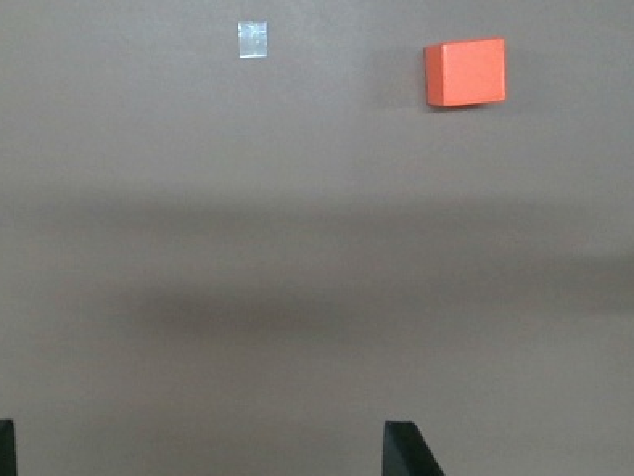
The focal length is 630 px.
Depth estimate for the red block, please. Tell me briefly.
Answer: The red block sits about 48.1cm away.
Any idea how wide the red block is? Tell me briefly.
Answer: About 5.9cm, judging by the image.
